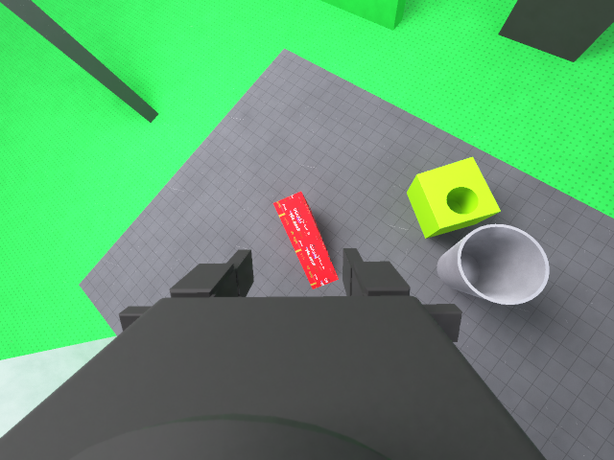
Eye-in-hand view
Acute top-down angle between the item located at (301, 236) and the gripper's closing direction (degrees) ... 70°
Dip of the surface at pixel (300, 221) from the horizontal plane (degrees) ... 29°
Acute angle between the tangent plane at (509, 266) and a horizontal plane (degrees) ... 83°
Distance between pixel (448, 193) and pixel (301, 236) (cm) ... 20.3 cm
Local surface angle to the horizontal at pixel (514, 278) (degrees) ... 83°
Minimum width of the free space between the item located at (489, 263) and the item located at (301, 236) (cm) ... 13.9 cm
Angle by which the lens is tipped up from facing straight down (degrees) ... 17°
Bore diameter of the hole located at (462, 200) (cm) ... 3.6 cm
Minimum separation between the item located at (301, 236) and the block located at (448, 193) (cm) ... 14.1 cm
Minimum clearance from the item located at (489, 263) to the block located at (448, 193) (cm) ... 1.9 cm
